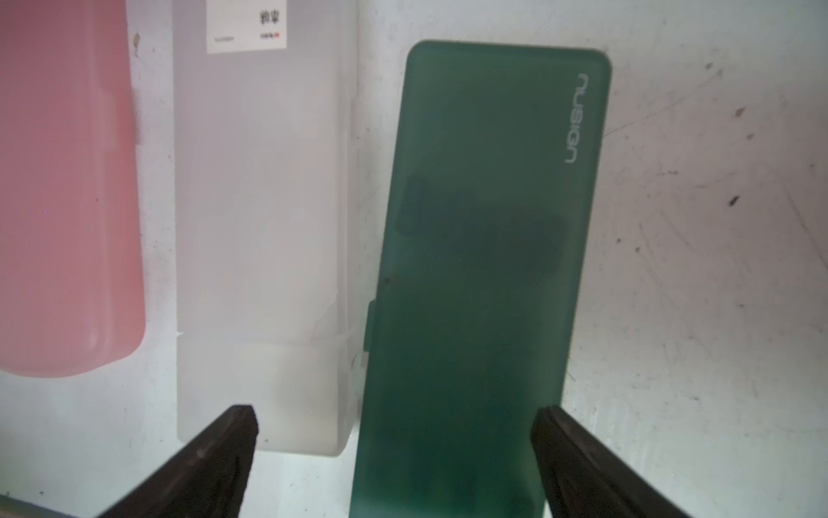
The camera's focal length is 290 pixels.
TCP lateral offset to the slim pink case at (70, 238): left by 16.2 cm
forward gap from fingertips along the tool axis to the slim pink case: 6.5 cm
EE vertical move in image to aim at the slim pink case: up
